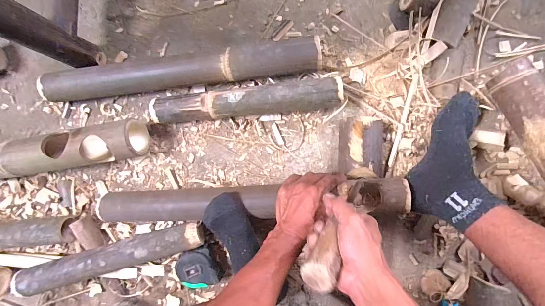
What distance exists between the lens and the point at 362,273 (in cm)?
32.2

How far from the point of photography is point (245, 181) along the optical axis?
0.590 metres

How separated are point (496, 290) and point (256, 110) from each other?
0.540 metres

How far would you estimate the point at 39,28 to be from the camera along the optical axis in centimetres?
49.7

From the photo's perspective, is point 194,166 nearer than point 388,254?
No

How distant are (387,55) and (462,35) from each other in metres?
0.143

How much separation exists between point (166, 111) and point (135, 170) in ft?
0.531

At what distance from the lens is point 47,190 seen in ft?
2.099

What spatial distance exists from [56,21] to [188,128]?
0.299 meters

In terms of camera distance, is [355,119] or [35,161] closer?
[355,119]

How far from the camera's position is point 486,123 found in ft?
1.782

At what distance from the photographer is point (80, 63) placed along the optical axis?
0.585 metres

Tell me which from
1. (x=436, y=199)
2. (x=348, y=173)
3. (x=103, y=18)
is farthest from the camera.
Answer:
(x=103, y=18)

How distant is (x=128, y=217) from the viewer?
55.2cm

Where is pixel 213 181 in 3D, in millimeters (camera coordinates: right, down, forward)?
(-124, 61, 596)

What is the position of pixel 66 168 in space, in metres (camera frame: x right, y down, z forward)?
(-0.455, 0.034, 0.627)

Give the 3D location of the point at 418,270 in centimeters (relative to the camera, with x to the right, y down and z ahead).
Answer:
(27.6, 22.2, 53.9)

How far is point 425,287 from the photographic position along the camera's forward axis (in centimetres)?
53.6

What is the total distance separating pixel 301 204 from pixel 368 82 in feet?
0.953

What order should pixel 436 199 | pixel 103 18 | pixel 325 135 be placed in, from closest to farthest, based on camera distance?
pixel 436 199, pixel 325 135, pixel 103 18

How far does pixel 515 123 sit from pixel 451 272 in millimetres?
291

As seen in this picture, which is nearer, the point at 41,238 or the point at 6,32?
the point at 6,32

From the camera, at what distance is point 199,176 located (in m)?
0.602
